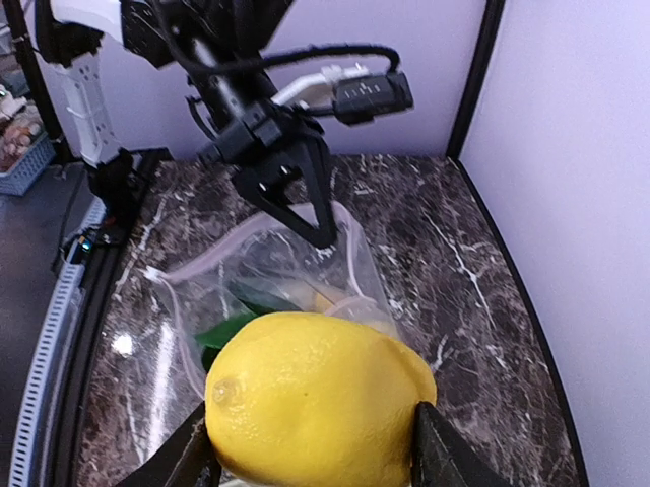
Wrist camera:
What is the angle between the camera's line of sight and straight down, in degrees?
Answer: Approx. 41°
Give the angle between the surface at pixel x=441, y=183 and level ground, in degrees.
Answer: Approx. 0°
